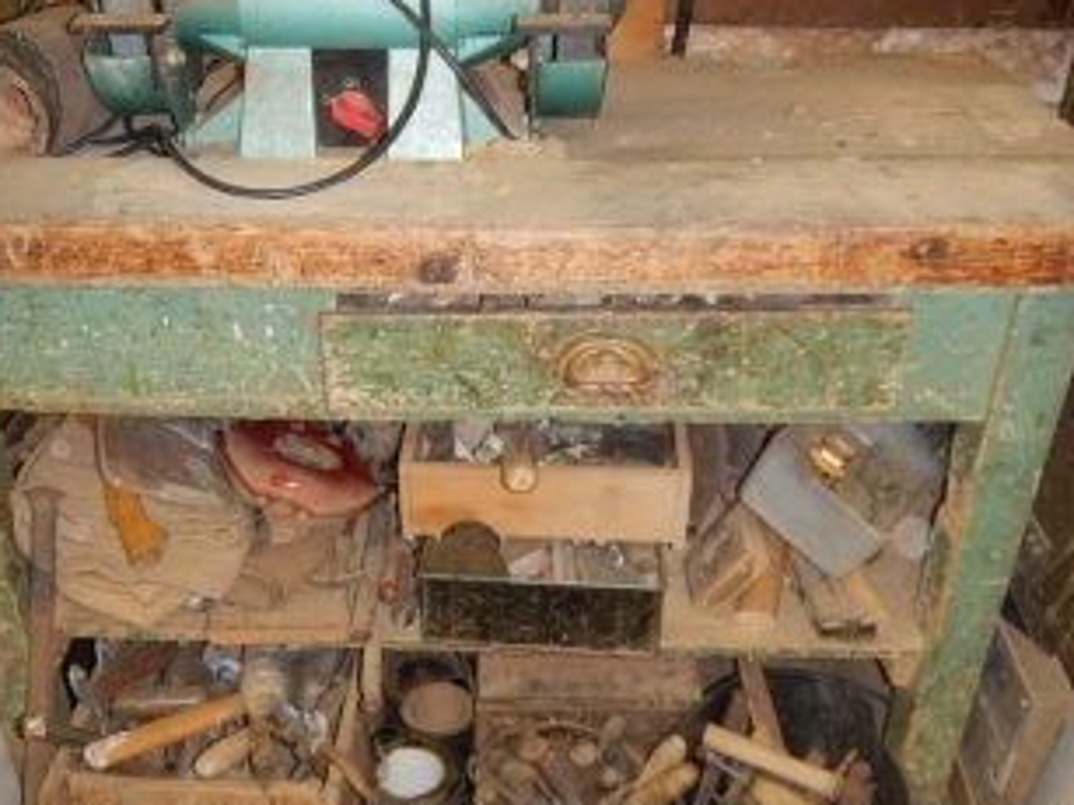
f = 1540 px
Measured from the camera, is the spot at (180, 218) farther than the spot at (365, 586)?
Nope
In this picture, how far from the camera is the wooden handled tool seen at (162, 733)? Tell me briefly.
The wooden handled tool seen at (162, 733) sits about 1.66 m away.
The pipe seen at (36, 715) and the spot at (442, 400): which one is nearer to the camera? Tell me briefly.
The spot at (442, 400) is the nearer one.
